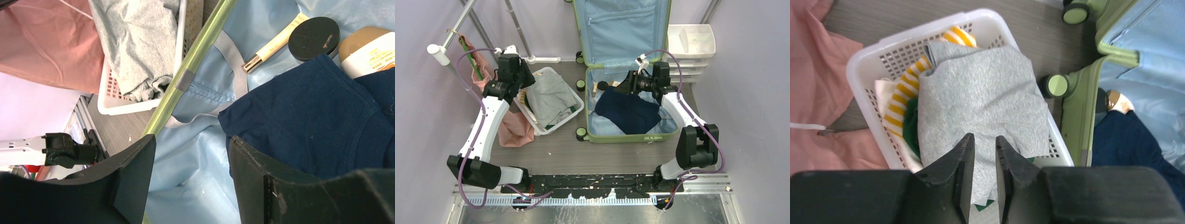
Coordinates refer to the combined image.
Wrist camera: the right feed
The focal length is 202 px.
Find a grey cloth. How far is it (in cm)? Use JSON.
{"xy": [986, 89], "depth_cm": 29.6}
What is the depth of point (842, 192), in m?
0.032
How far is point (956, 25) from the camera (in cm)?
32.8
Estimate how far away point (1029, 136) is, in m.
0.351
